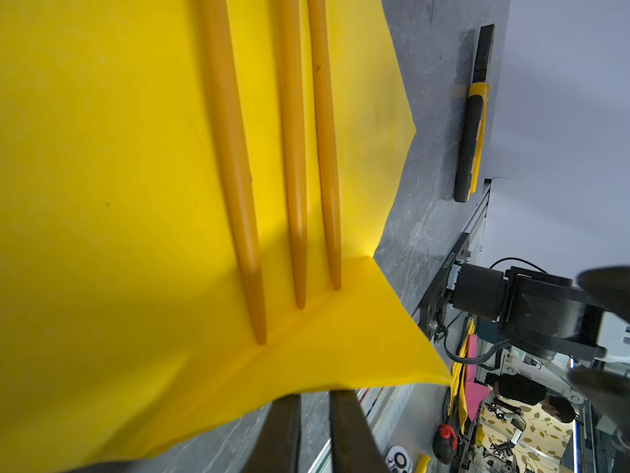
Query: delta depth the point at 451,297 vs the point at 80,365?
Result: 29.7 cm
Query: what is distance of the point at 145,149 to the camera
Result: 6.6 cm
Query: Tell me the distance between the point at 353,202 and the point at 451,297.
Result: 28.2 cm
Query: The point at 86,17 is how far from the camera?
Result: 5.4 cm
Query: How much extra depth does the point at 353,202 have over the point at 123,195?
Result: 8.5 cm
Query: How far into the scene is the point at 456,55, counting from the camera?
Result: 24.8 cm
